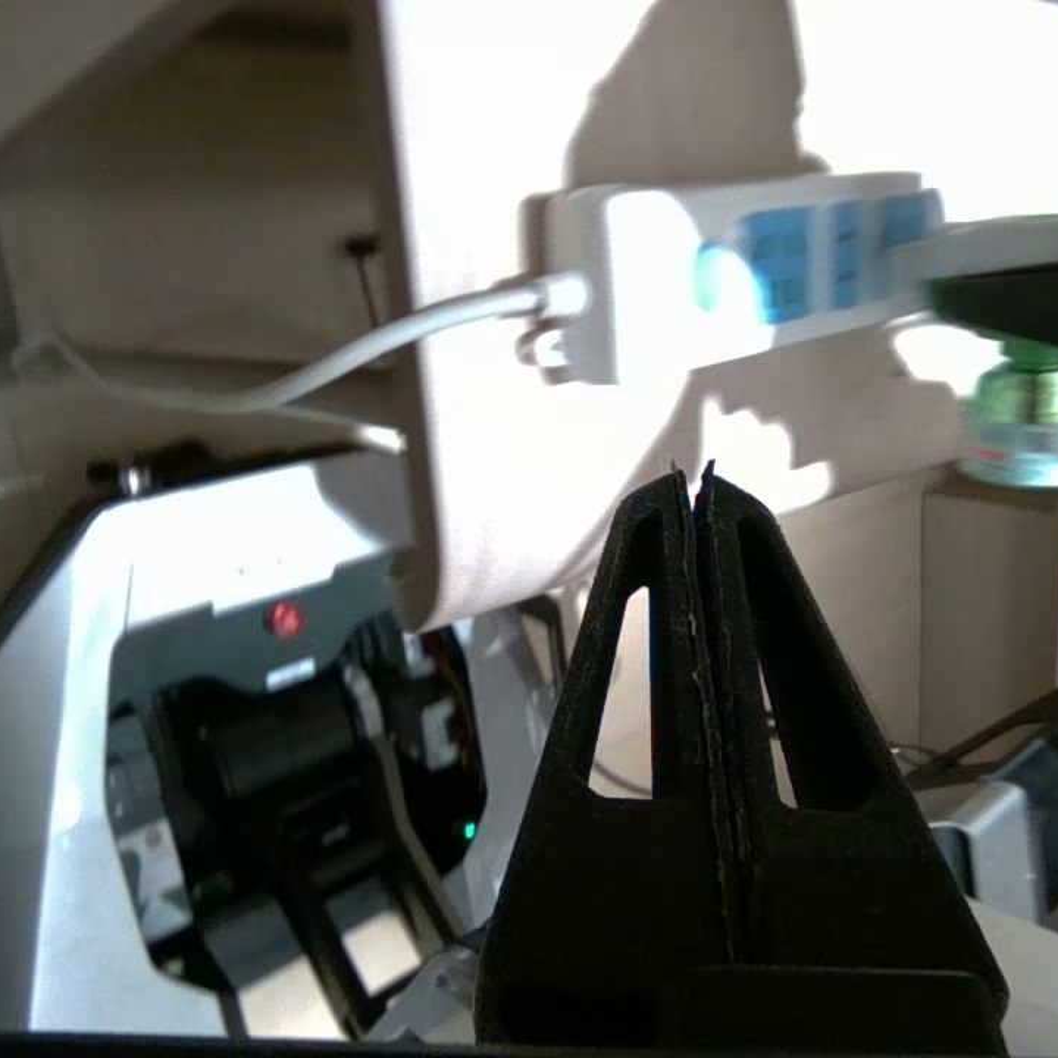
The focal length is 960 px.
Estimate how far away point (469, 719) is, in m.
0.945
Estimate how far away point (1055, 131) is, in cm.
46.5
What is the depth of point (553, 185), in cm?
27.4
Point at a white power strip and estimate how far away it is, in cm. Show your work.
Location: (738, 269)
Edges: (741, 184), (750, 355)
Size in pixels = √((750 − 741)² + (355 − 184)²) = 171 px
Physical size ≈ 5.1 cm
Depth = focal length × physical size ÷ size in pixels = 960 × 5.1 ÷ 171 = 28.6 cm
